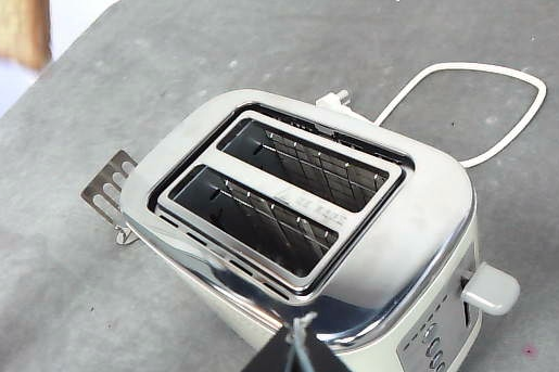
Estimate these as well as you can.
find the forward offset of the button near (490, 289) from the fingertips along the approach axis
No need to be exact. 15 cm
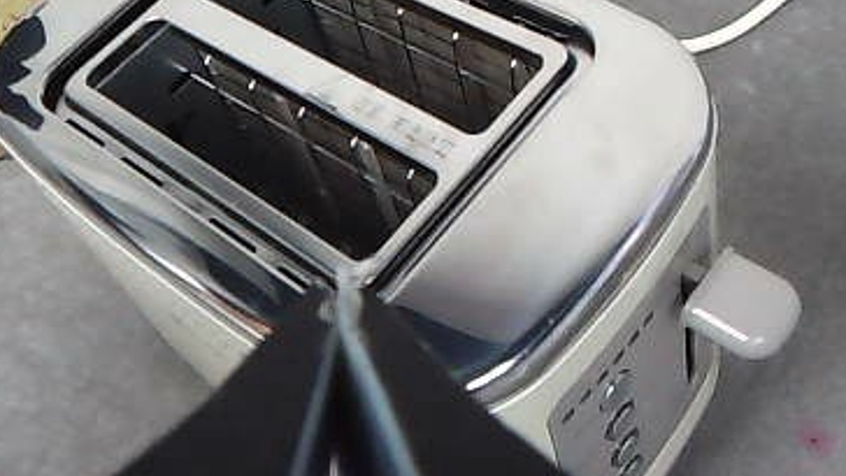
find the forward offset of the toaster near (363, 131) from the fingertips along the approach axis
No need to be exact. 18 cm
